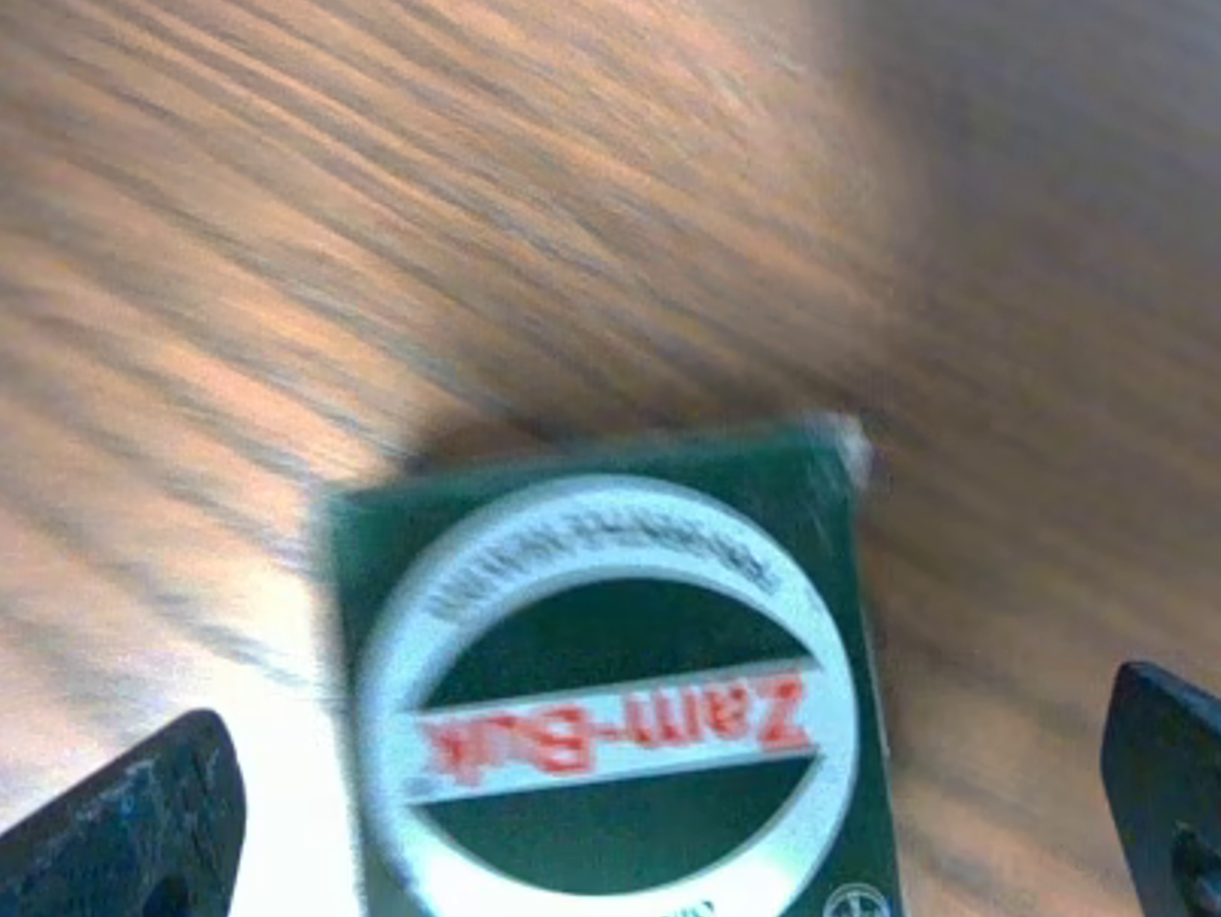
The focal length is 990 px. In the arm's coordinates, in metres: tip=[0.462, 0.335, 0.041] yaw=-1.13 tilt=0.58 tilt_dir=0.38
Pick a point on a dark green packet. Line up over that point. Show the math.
Dark green packet: pixel (621, 751)
Spot straight below the gripper: (635, 750)
Offset right in the image ≈ -0.002 m
Offset up in the image ≈ 0.000 m
Image right, in the arm's axes = (cos(yaw), sin(yaw)) = (cos(-1.13), sin(-1.13)) = (0.427, -0.904)
Image up, in the arm's axes = (-sin(yaw), cos(yaw)) = (0.904, 0.427)
Move = offset right × image right + offset up × image up = -0.002 × (0.427, -0.904) + 0.000 × (0.904, 0.427) = (-0.001, 0.002) m
Target = tip + move = (0.462, 0.335) + (-0.001, 0.002) = (0.461, 0.337) m
Length of the move = √((-0.001)² + 0.002²) = 0.002 m
Lined up to begin with (within 0.02 m)? 0.002 < 0.02, so yes
